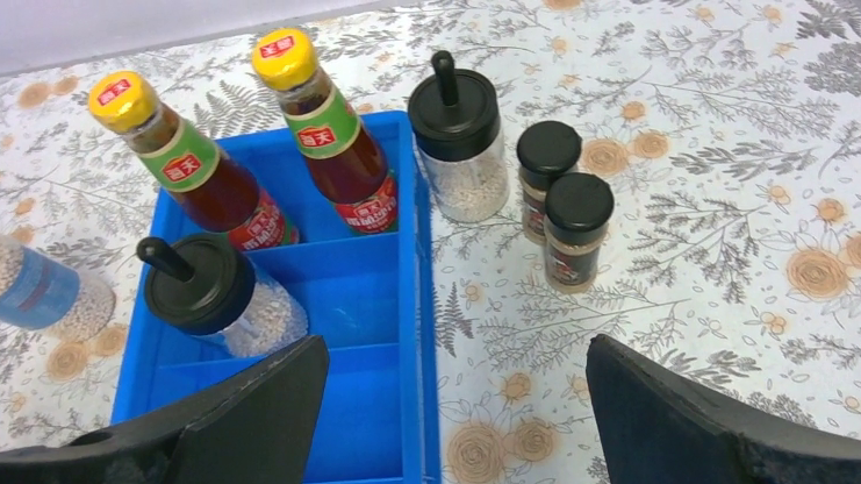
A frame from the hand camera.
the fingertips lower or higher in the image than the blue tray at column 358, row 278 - lower
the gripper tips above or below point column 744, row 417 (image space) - above
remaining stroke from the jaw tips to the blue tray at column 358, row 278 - 18.8 cm
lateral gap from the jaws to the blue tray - 8.0 cm to the left
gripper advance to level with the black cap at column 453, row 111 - 21.9 cm
